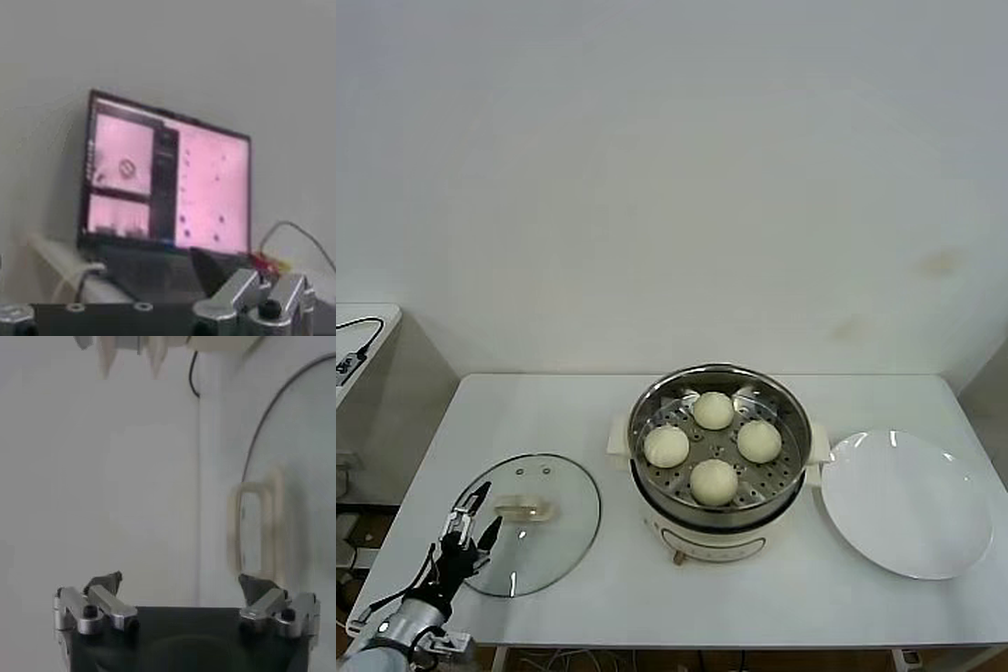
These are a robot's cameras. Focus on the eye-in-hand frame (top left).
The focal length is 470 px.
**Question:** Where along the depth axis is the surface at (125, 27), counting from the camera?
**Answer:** around 0.816 m

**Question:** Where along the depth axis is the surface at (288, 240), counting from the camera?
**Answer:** around 1.104 m

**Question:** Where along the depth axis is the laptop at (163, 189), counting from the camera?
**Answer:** around 0.821 m

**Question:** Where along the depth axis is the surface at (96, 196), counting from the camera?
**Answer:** around 0.731 m

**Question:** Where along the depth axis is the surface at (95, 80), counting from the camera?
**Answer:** around 0.795 m

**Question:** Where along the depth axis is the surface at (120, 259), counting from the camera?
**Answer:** around 0.683 m

